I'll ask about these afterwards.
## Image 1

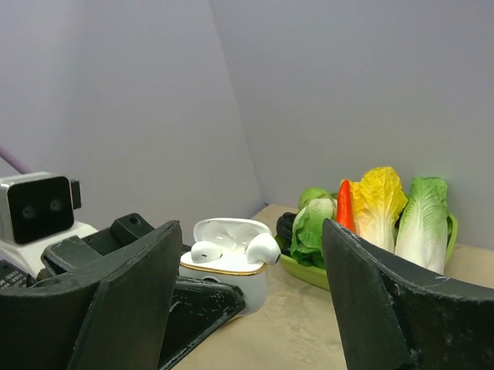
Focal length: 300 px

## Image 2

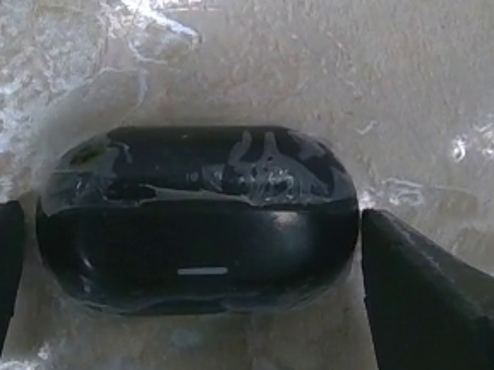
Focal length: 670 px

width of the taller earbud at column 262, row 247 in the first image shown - 17mm
